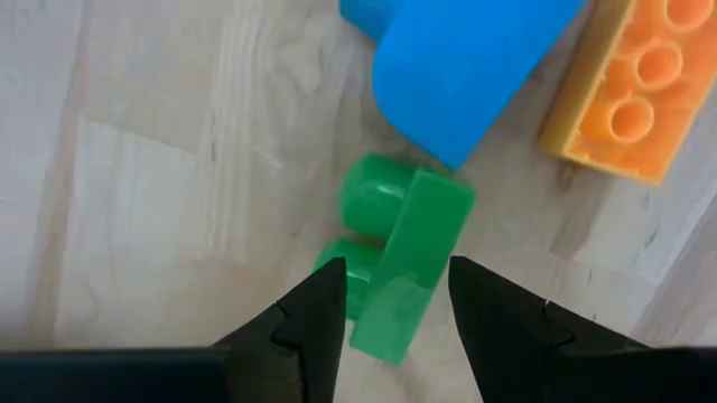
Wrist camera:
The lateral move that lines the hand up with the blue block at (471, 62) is 2 centimeters to the right.
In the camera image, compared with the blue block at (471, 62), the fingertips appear lower.
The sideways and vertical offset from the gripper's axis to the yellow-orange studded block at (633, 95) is 7 centimeters to the right and 5 centimeters up.
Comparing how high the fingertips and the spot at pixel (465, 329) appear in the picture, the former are higher.
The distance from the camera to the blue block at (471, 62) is 9 centimeters.
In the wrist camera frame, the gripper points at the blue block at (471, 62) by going up.
